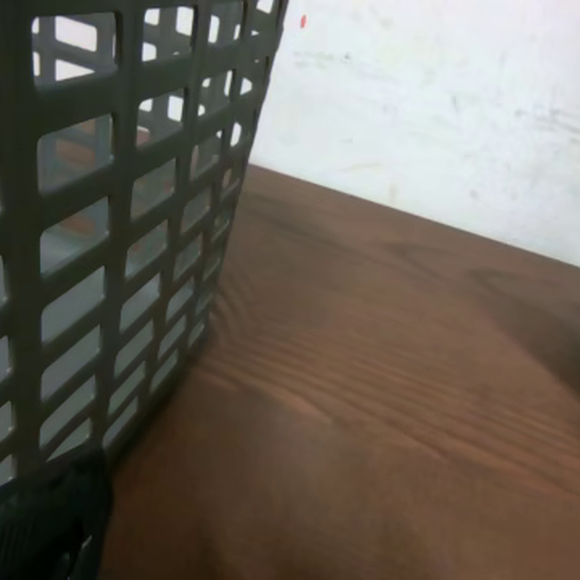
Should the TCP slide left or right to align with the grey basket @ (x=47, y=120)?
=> left
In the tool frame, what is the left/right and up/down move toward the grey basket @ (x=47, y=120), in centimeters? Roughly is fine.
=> The gripper should go 6 centimeters to the left and 6 centimeters up.
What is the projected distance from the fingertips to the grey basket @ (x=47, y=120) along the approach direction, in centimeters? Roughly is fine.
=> 4 centimeters along the approach axis.
